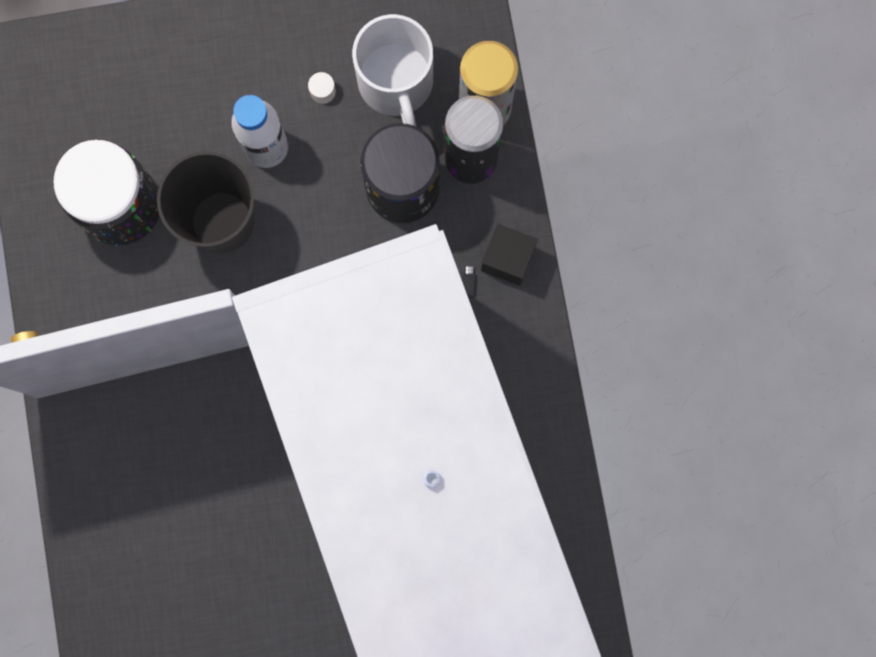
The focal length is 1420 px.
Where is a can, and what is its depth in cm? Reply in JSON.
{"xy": [401, 172], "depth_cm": 131.8}
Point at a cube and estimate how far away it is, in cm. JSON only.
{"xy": [508, 255], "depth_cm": 137.6}
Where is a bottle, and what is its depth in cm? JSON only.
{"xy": [259, 131], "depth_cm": 132.9}
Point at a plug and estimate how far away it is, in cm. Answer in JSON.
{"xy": [469, 281], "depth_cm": 141.0}
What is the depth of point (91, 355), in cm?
123.7
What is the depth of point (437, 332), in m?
1.17
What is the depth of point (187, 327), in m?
1.22
